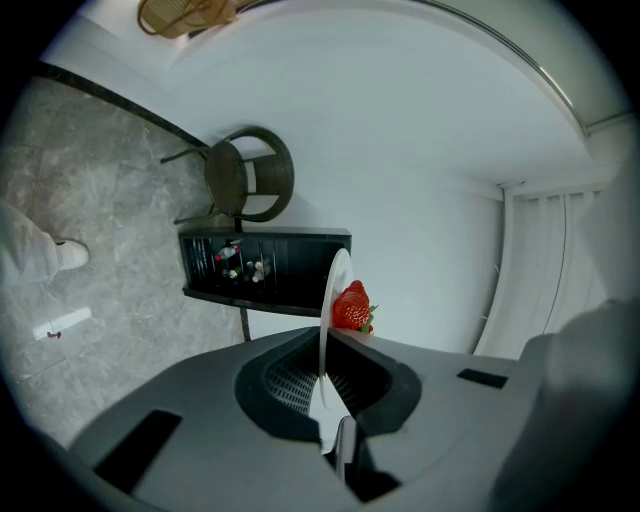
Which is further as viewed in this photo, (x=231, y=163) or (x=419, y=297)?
(x=419, y=297)

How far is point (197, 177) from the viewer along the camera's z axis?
826 millimetres

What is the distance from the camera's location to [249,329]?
143.8 centimetres

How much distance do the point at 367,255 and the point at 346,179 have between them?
65.3cm

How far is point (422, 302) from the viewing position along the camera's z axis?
1.24m

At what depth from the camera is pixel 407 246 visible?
118.1cm

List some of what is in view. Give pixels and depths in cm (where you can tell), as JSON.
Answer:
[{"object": "strawberry", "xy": [352, 307], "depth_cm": 11.9}, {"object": "fridge", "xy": [265, 268], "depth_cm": 97.8}, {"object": "plate", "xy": [337, 290]}]

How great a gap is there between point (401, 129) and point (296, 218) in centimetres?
97.8

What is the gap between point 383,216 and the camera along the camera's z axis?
1.16 metres

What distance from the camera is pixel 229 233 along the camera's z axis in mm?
722

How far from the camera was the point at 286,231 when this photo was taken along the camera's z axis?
726mm

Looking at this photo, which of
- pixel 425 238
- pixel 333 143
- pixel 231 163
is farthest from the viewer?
pixel 425 238

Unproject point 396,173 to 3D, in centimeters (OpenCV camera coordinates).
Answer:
(62.0, -67.4, 107.8)

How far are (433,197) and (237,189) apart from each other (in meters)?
1.50

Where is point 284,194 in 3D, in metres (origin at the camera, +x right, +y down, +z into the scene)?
(-0.252, -0.419, 0.982)

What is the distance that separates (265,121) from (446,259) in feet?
5.67

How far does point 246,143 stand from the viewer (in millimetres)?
785

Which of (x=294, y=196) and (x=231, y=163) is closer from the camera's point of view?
(x=231, y=163)
